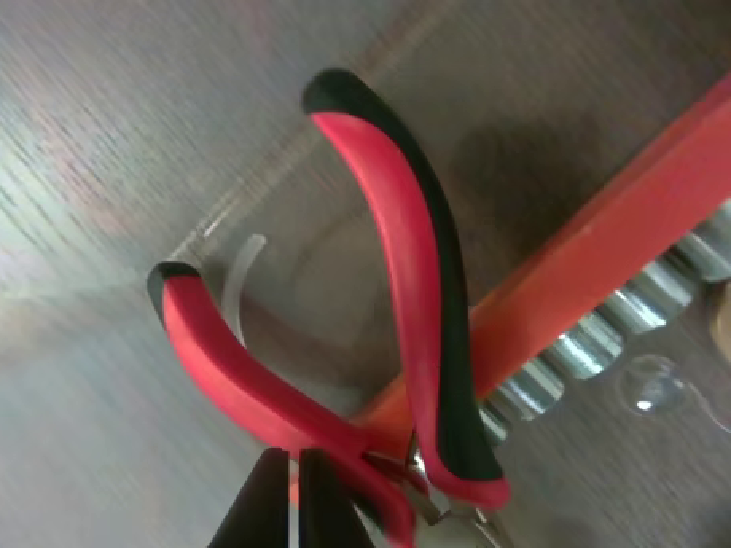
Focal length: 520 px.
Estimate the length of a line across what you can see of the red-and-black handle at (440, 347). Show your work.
Real size: about 9.1 cm
Edge pixels: (346, 70), (494, 506)
Apparent size = sqrt((494 - 346)^2 + (506 - 70)^2) = 460 px
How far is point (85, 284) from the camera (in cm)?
15.3
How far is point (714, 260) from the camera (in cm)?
7.9
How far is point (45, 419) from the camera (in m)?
0.169
